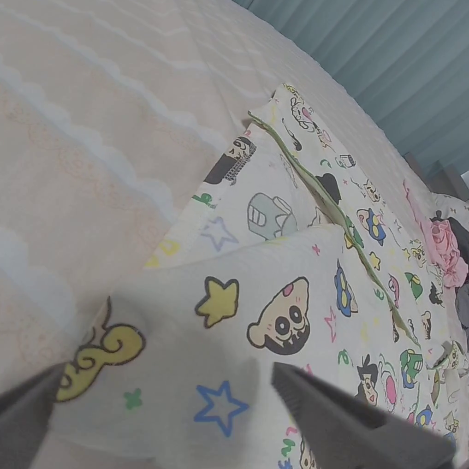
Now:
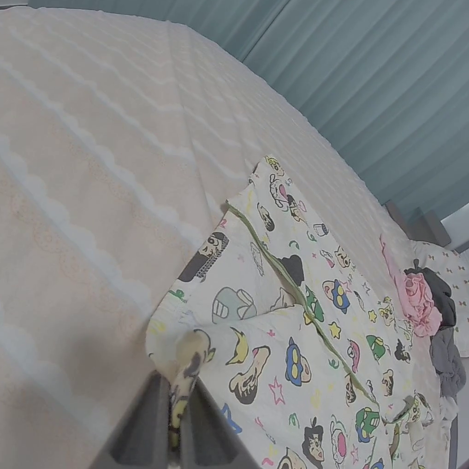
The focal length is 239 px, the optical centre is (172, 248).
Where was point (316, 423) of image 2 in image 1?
[369, 361]
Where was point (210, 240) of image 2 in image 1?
[236, 143]
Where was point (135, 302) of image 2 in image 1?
[154, 202]
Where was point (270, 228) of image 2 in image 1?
[298, 147]
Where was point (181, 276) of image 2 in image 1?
[206, 178]
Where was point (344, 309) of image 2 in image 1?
[380, 241]
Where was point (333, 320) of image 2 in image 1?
[371, 250]
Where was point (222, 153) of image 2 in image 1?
[237, 75]
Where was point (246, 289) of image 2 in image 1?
[282, 197]
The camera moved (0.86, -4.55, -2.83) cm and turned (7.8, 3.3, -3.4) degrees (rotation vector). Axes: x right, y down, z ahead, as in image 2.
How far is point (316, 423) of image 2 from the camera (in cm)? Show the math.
Same point in image 1: (369, 361)
Lens distortion: too large to triangulate
Estimated depth ≈ 17.7 cm
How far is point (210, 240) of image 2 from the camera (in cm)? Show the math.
Same point in image 1: (236, 143)
Lens distortion: too large to triangulate
Estimated depth ≈ 20.9 cm
